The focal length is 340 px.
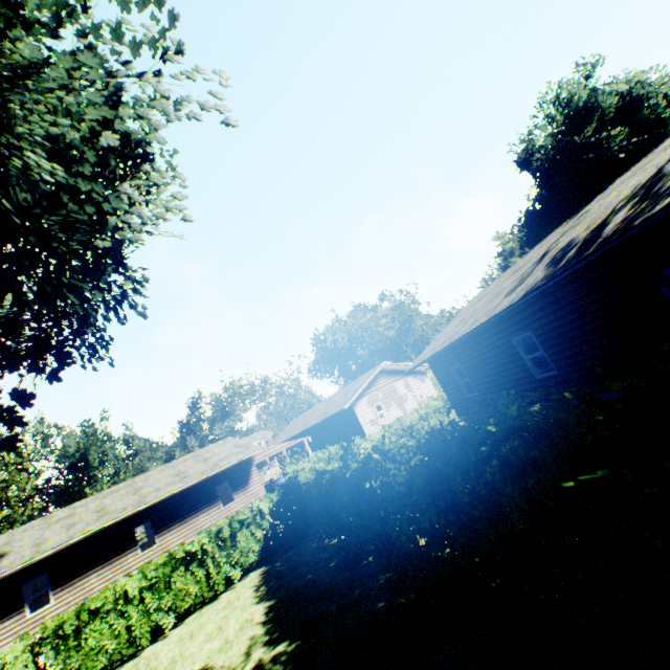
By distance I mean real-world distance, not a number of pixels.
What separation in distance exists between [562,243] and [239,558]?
16157 mm

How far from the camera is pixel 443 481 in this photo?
4.25 metres

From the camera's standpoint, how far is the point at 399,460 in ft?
16.7

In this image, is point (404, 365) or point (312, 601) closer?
point (312, 601)

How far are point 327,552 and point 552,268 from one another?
37.1ft

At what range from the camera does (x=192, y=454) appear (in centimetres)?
2736

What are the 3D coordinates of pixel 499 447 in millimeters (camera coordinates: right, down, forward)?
(1503, 1026, 3053)

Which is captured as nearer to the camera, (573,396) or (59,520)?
(573,396)

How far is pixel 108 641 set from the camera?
10531 mm

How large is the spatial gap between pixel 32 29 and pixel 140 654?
1734 centimetres

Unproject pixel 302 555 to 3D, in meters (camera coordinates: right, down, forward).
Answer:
(-1.22, 8.17, 12.42)

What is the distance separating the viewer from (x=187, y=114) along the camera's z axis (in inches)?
362

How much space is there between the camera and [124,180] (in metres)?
11.3

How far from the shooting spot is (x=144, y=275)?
1102cm

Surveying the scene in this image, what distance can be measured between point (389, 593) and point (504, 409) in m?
4.80

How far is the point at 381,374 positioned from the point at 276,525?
62.0 ft

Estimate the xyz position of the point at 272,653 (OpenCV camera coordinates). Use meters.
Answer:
(-1.34, 6.87, 7.22)

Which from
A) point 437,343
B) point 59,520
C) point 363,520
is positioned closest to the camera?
point 363,520

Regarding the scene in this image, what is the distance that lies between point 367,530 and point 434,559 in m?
2.34

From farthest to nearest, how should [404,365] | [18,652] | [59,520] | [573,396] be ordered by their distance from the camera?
1. [404,365]
2. [59,520]
3. [18,652]
4. [573,396]

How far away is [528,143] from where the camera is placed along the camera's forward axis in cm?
5456

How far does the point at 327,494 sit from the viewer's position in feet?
33.3

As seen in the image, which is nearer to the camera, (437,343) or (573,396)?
(573,396)
